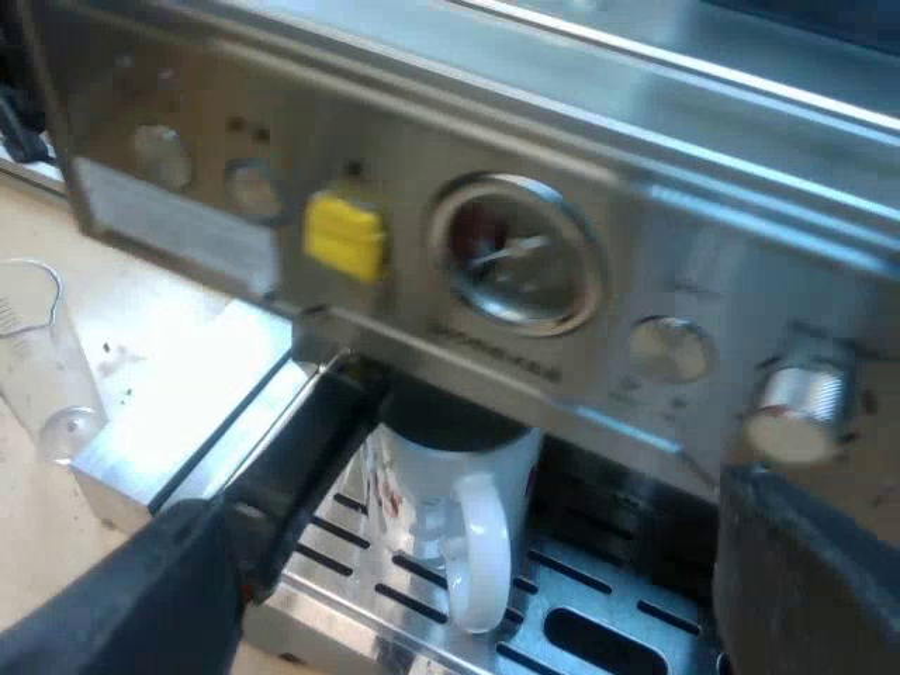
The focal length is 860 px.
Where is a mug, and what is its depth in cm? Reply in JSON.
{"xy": [447, 509], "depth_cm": 35.4}
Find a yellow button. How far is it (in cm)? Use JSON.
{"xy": [345, 235], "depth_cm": 22.2}
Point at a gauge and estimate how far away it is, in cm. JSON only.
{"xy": [516, 252], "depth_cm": 20.9}
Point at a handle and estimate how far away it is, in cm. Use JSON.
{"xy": [480, 556], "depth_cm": 33.5}
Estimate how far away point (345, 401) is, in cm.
28.4
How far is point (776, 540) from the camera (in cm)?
9.4
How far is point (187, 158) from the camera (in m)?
0.230
